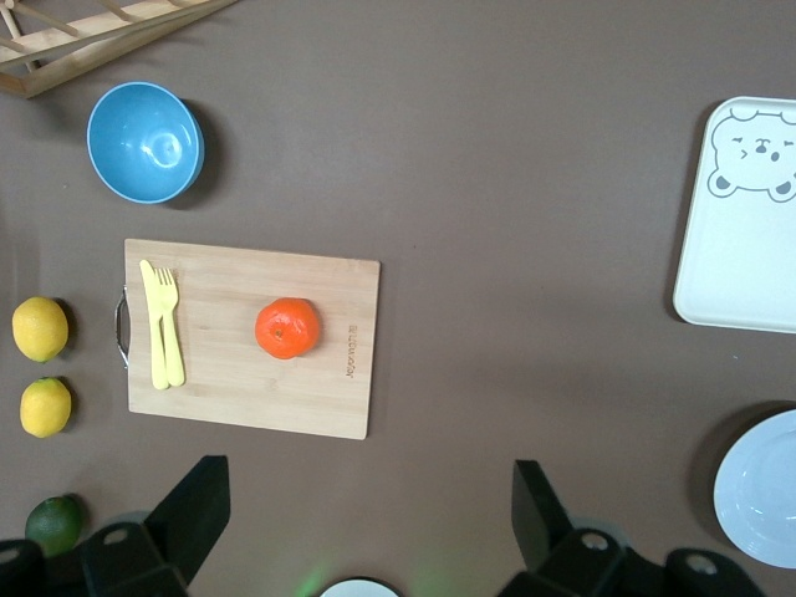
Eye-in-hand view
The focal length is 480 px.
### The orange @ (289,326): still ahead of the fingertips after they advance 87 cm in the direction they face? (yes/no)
No.

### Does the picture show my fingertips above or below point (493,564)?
Above.

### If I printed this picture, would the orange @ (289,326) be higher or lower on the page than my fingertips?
Higher.

